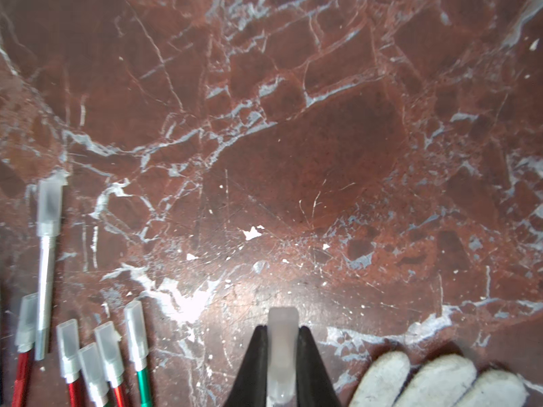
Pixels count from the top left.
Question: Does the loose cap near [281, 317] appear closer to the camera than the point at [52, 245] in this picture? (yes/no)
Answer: Yes.

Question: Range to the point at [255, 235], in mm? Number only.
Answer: 163

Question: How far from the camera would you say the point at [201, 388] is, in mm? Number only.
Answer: 184

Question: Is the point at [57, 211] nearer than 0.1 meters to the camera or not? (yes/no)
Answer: No.

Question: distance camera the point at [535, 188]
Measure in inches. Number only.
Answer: 5

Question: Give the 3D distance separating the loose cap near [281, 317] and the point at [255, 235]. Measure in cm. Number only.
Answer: 8

